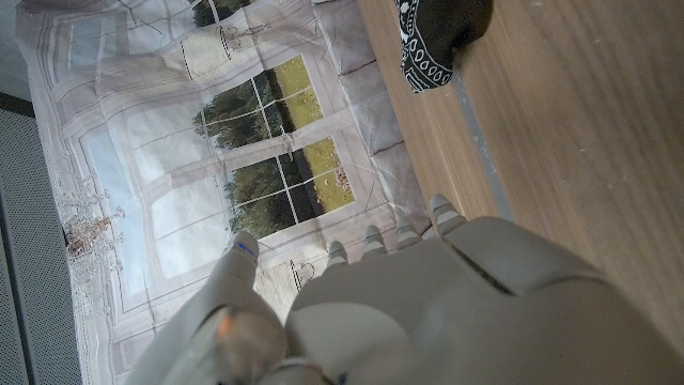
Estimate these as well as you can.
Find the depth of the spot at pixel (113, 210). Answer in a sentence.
The estimated depth of the spot at pixel (113, 210) from the camera is 54.1 centimeters.
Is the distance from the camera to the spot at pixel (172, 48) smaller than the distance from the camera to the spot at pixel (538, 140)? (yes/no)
no
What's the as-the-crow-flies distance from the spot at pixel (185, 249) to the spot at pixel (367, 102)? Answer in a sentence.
Going straight from the spot at pixel (185, 249) to the spot at pixel (367, 102) covers 47.2 centimeters.
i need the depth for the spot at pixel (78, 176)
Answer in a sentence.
Looking through the camera, the spot at pixel (78, 176) is about 56.3 centimeters away.
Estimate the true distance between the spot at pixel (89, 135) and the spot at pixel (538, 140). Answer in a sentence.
In the real scene, the spot at pixel (89, 135) and the spot at pixel (538, 140) are separated by 82.3 centimeters, point to point.
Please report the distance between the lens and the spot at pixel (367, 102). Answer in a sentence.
Relative to the camera, the spot at pixel (367, 102) sits at a depth of 52.7 centimeters.
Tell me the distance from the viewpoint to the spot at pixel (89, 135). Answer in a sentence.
The image puts the spot at pixel (89, 135) at a depth of 55.4 centimeters.
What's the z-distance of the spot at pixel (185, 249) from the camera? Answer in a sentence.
In this image, the depth of the spot at pixel (185, 249) is roughly 47.3 centimeters.
